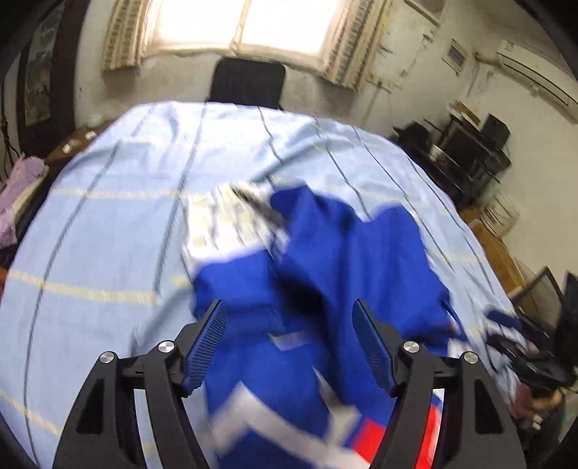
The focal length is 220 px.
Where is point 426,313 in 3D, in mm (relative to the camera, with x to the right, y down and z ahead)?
(128, 63, 172)

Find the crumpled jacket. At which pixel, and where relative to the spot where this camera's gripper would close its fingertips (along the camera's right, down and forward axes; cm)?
[325,260], offset (3.2, -2.2, 6.6)

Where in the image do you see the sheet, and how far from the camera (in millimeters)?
(108, 216), 211 millimeters

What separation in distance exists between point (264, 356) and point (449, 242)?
1.381ft

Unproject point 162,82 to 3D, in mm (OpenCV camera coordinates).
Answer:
(-750, -957, 875)

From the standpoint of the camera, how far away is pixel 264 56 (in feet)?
3.03

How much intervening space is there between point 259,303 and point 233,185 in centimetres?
15.7

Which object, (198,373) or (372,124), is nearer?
(198,373)

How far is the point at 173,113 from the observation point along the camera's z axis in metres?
0.43

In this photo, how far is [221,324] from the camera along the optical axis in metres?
0.11

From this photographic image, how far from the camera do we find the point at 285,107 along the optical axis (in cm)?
121.5

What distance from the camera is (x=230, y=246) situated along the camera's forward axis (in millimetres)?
219

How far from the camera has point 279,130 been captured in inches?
19.34

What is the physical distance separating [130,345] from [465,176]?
66.24 inches

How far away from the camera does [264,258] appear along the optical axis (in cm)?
21.3

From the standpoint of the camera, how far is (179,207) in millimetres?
253

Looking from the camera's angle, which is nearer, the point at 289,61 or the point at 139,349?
the point at 139,349

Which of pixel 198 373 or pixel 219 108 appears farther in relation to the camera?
pixel 219 108

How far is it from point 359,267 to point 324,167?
0.29 meters
